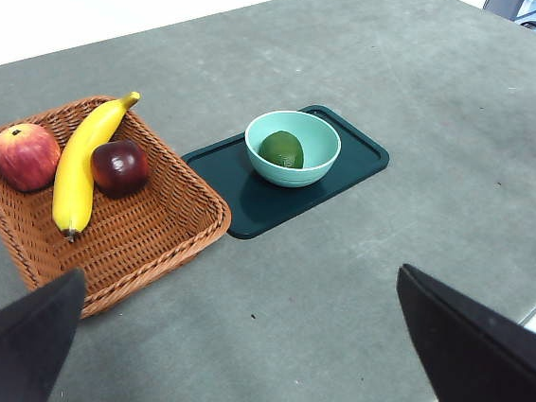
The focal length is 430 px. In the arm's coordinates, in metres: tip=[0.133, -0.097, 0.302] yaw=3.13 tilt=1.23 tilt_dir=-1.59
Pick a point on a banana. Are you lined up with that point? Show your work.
Banana: pixel (85, 166)
Spot straight below the gripper: below the picture
Gap right in the picture ≈ -0.178 m
Gap up in the picture ≈ 0.314 m
Picture right, in the arm's axes = (cos(yaw), sin(yaw)) = (cos(3.13), sin(3.13)) = (-1.000, 0.012)
Picture up, in the arm's axes = (-sin(yaw), cos(yaw)) = (-0.012, -1.000)
Move = gap right × picture right + gap up × picture up = -0.178 × (-1.000, 0.012) + 0.314 × (-0.012, -1.000) = (0.174, -0.316) m
Goal = tip + move = (0.133, -0.097) + (0.174, -0.316) = (0.307, -0.413) m
Distance to move = √(0.174² + (-0.316)²) = 0.361 m
Lined up (within 0.02 m)? 0.361 ≥ 0.02, so no
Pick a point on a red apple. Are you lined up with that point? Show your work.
Red apple: pixel (26, 156)
Spot straight below the gripper: below the picture
Gap right in the picture ≈ -0.236 m
Gap up in the picture ≈ 0.306 m
Picture right, in the arm's axes = (cos(yaw), sin(yaw)) = (cos(3.13), sin(3.13)) = (-1.000, 0.012)
Picture up, in the arm's axes = (-sin(yaw), cos(yaw)) = (-0.012, -1.000)
Move = gap right × picture right + gap up × picture up = -0.236 × (-1.000, 0.012) + 0.306 × (-0.012, -1.000) = (0.232, -0.309) m
Goal = tip + move = (0.133, -0.097) + (0.232, -0.309) = (0.365, -0.406) m
Distance to move = √(0.232² + (-0.309)²) = 0.386 m
Lined up (within 0.02 m)? 0.386 ≥ 0.02, so no
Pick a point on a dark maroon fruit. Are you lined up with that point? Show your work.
Dark maroon fruit: pixel (119, 166)
Spot straight below the gripper: below the picture
Gap right in the picture ≈ -0.133 m
Gap up in the picture ≈ 0.300 m
Picture right, in the arm's axes = (cos(yaw), sin(yaw)) = (cos(3.13), sin(3.13)) = (-1.000, 0.012)
Picture up, in the arm's axes = (-sin(yaw), cos(yaw)) = (-0.012, -1.000)
Move = gap right × picture right + gap up × picture up = -0.133 × (-1.000, 0.012) + 0.300 × (-0.012, -1.000) = (0.129, -0.302) m
Goal = tip + move = (0.133, -0.097) + (0.129, -0.302) = (0.262, -0.399) m
Distance to move = √(0.129² + (-0.302)²) = 0.328 m
Lined up (within 0.02 m)? 0.328 ≥ 0.02, so no
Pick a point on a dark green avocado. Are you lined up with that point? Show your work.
Dark green avocado: pixel (281, 148)
Spot straight below the gripper: below the picture
Gap right in the picture ≈ 0.054 m
Gap up in the picture ≈ 0.362 m
Picture right, in the arm's axes = (cos(yaw), sin(yaw)) = (cos(3.13), sin(3.13)) = (-1.000, 0.012)
Picture up, in the arm's axes = (-sin(yaw), cos(yaw)) = (-0.012, -1.000)
Move = gap right × picture right + gap up × picture up = 0.054 × (-1.000, 0.012) + 0.362 × (-0.012, -1.000) = (-0.058, -0.361) m
Goal = tip + move = (0.133, -0.097) + (-0.058, -0.361) = (0.075, -0.458) m
Distance to move = √((-0.058)² + (-0.361)²) = 0.366 m
Lined up (within 0.02 m)? 0.366 ≥ 0.02, so no
